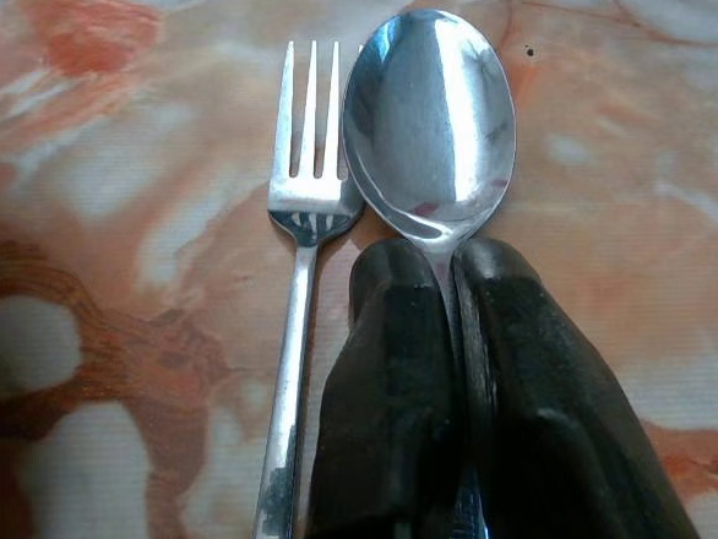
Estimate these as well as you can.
Prompt: Nearer to camera: the spot at [72, 156], or the spot at [398, 266]?
Response: the spot at [398, 266]

Prompt: So how far away from us is the steel fork near [300, 282] in this picture?
Response: 4.0 inches

Prompt: Tell me the distance between the camera and the spot at [79, 518].
Response: 3.3 inches

